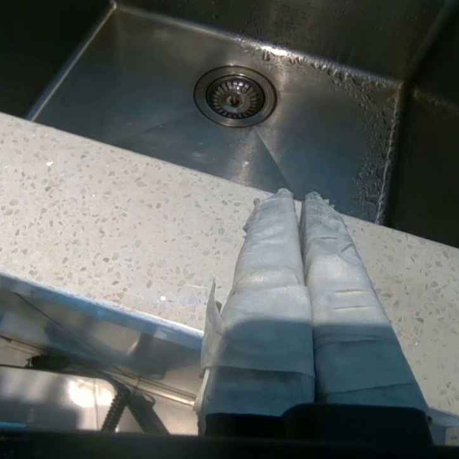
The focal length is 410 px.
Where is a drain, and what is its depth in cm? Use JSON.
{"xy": [235, 94], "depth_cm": 59.2}
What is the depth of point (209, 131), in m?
0.558
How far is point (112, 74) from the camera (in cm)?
58.7
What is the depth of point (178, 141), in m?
0.547
